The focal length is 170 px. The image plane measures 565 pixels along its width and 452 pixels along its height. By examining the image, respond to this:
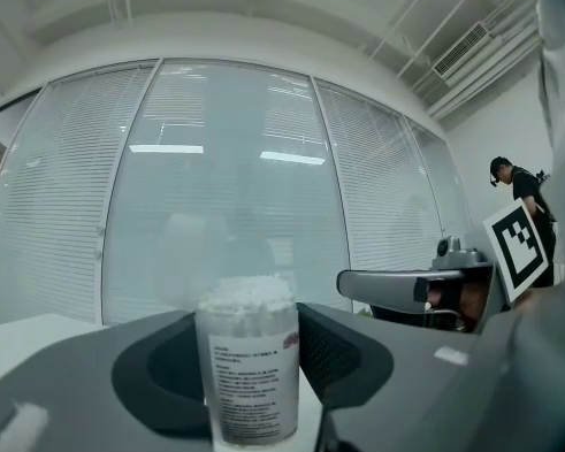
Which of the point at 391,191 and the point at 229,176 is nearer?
the point at 229,176

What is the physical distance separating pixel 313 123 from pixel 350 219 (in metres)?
0.601

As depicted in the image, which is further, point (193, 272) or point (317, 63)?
point (317, 63)

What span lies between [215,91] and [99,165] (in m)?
0.730

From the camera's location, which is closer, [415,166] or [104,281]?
[104,281]

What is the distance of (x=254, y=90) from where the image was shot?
87.1cm

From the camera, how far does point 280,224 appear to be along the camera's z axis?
74.4 centimetres

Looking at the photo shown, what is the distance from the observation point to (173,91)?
69.3cm

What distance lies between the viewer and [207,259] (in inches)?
24.23

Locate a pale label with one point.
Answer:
[251, 392]

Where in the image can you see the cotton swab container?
(246, 369)

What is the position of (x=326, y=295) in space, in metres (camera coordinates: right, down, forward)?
(0.199, 0.308, 0.753)

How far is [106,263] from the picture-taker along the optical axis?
1.511ft

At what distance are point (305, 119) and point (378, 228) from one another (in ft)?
2.492

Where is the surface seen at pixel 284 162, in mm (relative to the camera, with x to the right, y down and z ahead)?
(15, -309, 819)

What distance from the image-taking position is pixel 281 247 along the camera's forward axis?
28.56 inches

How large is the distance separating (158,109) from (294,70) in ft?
3.289

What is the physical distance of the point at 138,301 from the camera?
0.488 metres

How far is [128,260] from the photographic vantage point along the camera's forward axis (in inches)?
19.71
